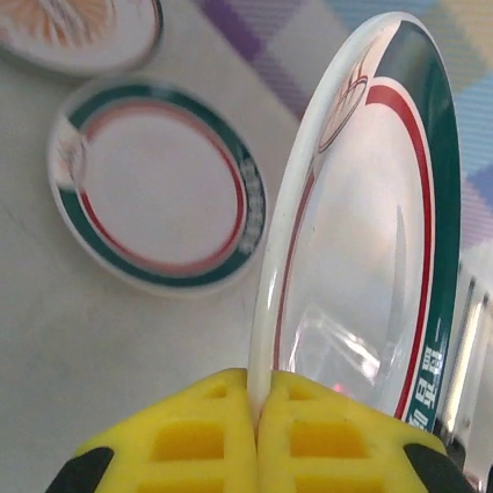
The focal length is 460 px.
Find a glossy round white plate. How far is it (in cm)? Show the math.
Position in the image: (157, 181)
Endpoints: (56, 120), (253, 251)
Span in the image = √((253 − 56)² + (251 − 120)²) = 237 px
Actual span ≈ 17.5 cm
Depth = focal length × actual span ÷ span in the image = 460 × 17.5 ÷ 237 = 34.0 cm
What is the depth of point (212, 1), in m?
0.534
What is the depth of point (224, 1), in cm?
52.8
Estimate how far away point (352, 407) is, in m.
0.073
